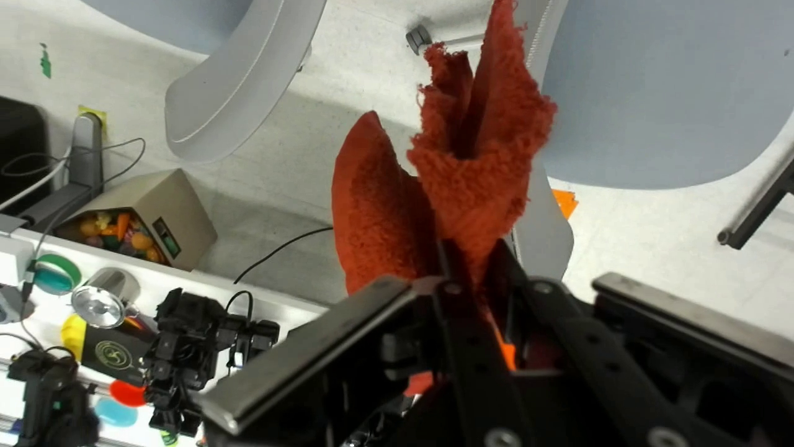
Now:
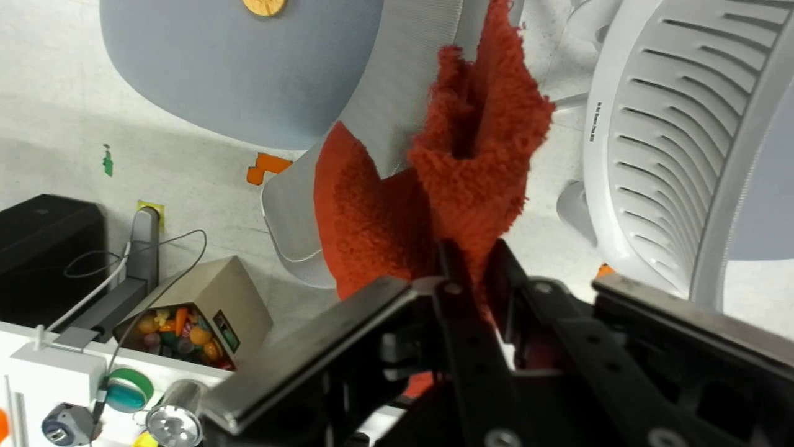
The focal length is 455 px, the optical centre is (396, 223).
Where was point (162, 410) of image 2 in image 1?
[86, 290]
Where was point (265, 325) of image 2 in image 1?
[209, 237]
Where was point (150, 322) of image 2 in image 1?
[92, 225]
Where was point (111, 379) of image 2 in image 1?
[39, 262]
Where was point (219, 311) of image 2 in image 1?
[160, 218]
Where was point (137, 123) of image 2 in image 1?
[74, 23]
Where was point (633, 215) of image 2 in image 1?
hidden
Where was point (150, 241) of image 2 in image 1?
[92, 148]
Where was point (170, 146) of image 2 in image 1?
[111, 51]
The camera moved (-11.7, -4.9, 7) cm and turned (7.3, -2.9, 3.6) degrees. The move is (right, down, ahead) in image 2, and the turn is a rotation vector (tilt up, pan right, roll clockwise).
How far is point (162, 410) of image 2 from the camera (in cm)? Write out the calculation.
In image 1: (86, 290)
Lens distortion: small
Without the rotation = (86, 290) rotated by (-7.3, 2.9, -3.6) degrees = (117, 366)
Disparity in x = 117 - 162 = -45 px
Pixels from centre = 117 - 396 = -279 px
Depth = (focal length × move right - pixels from centre × move ahead) / disparity = (455 × (-11.7) - (-279) × 7) / (-45) = (-5323.5 - (-1953)) / (-45) = -3370.5 / (-45) = 74.9 cm
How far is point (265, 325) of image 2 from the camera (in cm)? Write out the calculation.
In image 1: (209, 237)
Lens distortion: small
Without the rotation = (209, 237) rotated by (-7.3, 2.9, -3.6) degrees = (236, 306)
Disparity in x = 236 - 265 = -29 px
Pixels from centre = 236 - 396 = -160 px
Depth = (focal length × move right - pixels from centre × move ahead) / disparity = (455 × (-11.7) - (-160) × 7) / (-29) = (-5323.5 - (-1120)) / (-29) = -4203.5 / (-29) = 144.9 cm
